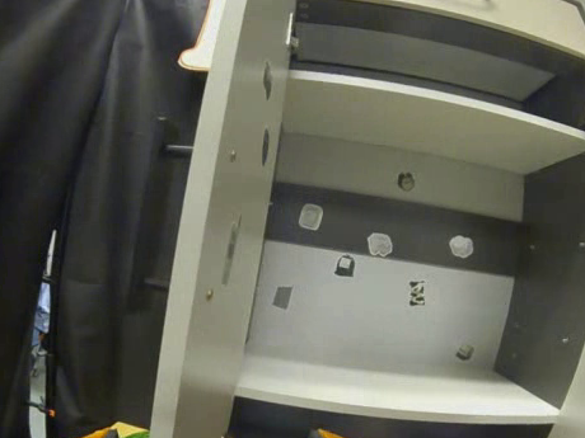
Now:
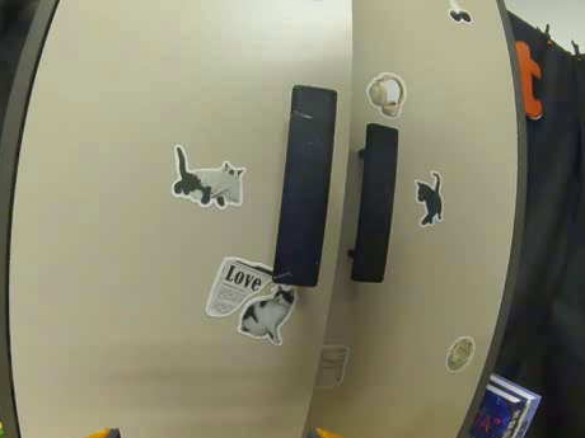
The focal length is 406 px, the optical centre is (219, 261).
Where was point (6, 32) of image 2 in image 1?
[192, 102]
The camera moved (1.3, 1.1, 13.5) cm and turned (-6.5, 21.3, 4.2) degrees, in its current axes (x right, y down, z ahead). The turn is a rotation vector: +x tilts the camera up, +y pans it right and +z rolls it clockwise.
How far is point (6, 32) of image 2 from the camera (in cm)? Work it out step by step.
Same point in image 1: (192, 102)
Lens distortion: too large to triangulate
Depth by eye ≈ 54.6 cm
